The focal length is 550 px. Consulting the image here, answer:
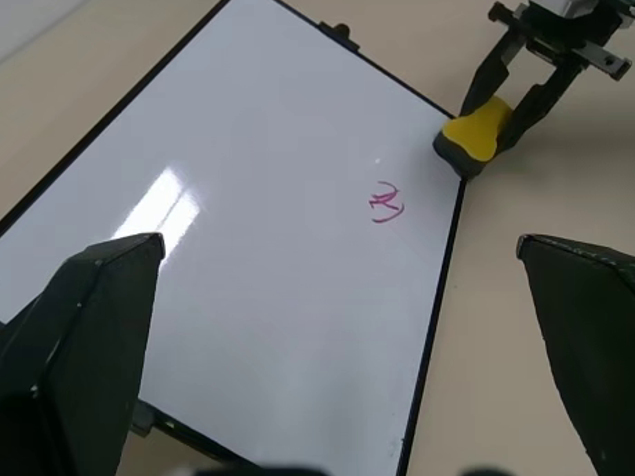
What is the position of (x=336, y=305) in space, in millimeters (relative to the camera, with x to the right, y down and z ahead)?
(9, 35, 285)

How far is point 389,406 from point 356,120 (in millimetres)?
182

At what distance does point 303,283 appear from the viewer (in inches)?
11.11

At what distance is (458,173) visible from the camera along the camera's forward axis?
0.377 metres

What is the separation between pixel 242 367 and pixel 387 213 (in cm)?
13.5

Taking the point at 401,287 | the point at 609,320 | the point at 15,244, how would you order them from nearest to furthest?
the point at 609,320
the point at 15,244
the point at 401,287

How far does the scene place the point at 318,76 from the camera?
0.362m

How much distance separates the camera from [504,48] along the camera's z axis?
1.108 ft

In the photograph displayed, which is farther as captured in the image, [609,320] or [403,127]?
[403,127]

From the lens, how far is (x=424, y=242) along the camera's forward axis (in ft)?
1.096

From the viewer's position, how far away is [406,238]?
32.9 cm

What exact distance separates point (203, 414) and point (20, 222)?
0.114 m

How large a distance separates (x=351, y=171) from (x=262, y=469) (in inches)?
11.34

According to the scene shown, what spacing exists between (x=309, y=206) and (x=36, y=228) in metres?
0.141

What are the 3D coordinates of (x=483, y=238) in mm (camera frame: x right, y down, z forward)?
(105, 0, 348)

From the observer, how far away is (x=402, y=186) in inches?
13.68

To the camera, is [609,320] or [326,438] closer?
[609,320]

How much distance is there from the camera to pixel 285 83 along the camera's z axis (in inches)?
13.54

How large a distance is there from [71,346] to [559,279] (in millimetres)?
75

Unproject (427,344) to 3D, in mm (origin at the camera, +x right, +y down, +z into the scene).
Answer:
(59, 57, 297)

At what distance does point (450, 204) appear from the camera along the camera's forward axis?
1.181ft

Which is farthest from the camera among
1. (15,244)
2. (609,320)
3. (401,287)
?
(401,287)

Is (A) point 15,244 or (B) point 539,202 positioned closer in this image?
(A) point 15,244
